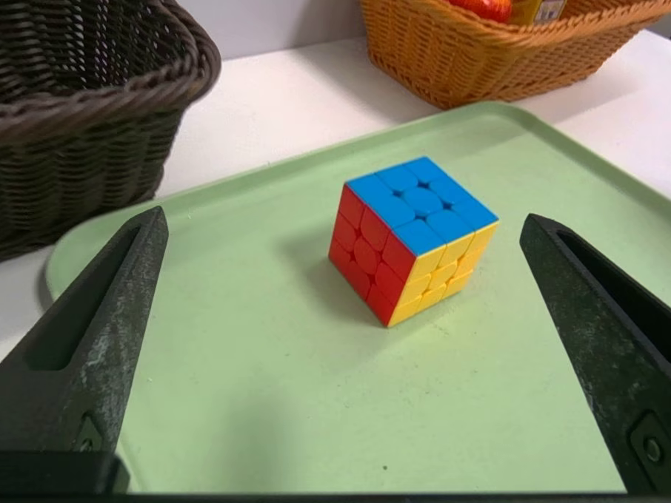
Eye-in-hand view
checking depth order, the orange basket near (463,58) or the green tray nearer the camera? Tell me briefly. The green tray is nearer the lens.
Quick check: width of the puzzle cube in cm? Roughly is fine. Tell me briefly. My estimate is 8 cm.
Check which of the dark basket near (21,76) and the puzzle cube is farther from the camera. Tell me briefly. the dark basket
